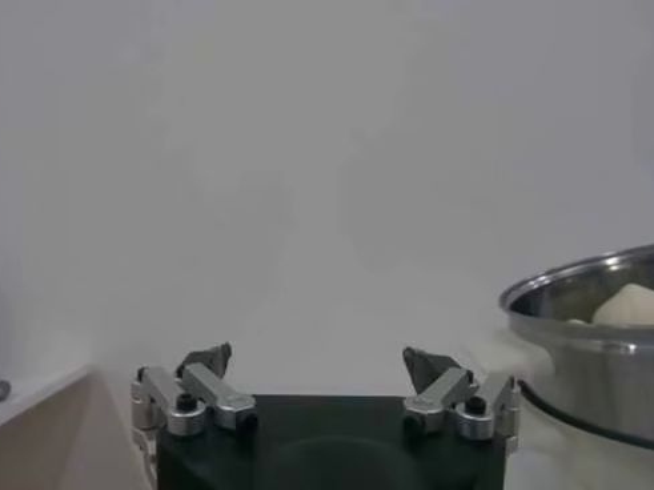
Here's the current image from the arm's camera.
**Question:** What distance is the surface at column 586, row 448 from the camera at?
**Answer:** 0.293 meters

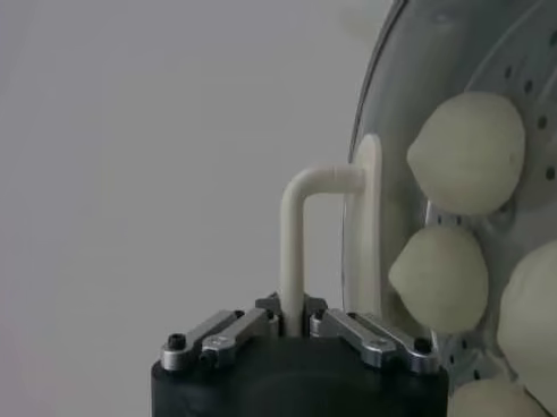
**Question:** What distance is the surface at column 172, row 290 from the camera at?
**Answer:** 0.512 meters

